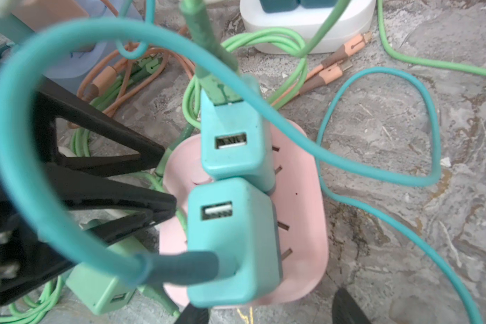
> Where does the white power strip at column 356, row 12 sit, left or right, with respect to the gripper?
Right, judging by the image.
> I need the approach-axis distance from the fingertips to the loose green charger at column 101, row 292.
Around 3.4 cm to go.
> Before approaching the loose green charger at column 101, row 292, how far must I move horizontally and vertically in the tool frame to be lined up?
You'd move 9.6 cm to the left and 3.6 cm down.
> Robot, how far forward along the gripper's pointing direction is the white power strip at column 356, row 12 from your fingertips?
I'd say 11.5 cm.
